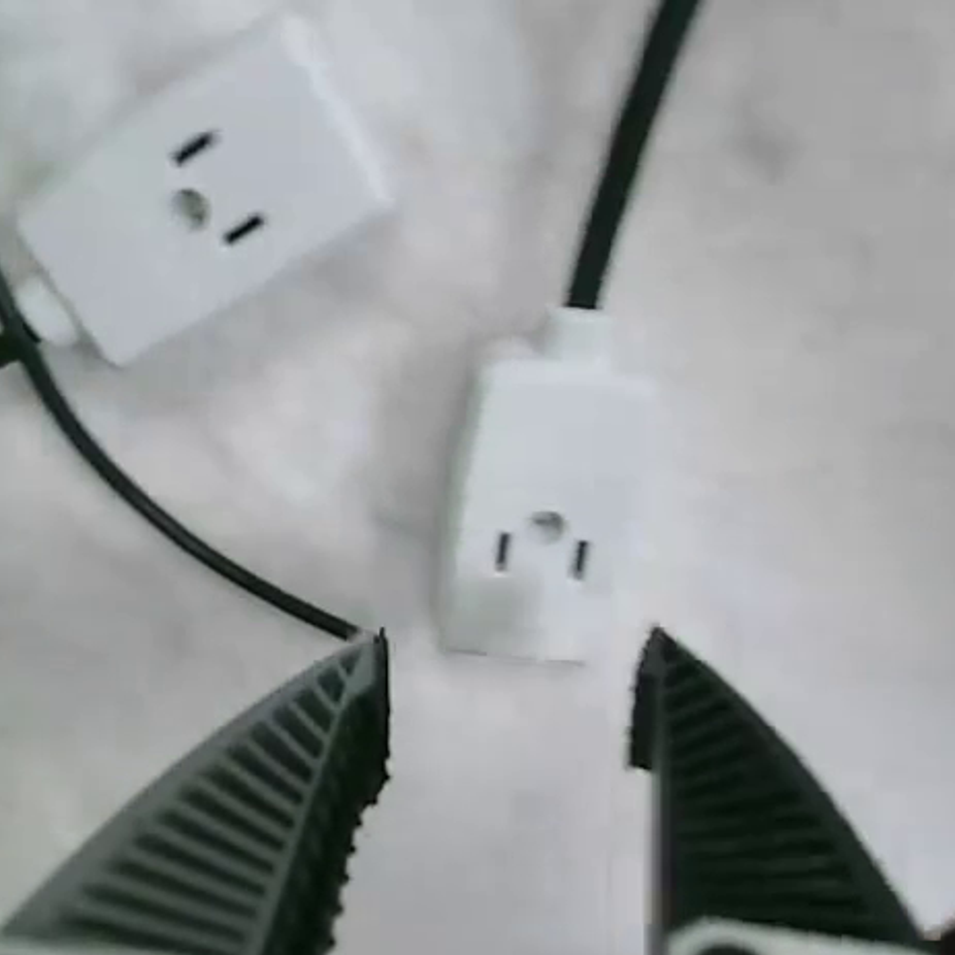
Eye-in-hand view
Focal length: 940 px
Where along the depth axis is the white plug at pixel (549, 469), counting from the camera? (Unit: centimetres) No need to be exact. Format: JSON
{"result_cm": 14}
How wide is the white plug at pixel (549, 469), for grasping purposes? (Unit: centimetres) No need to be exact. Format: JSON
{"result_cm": 3}
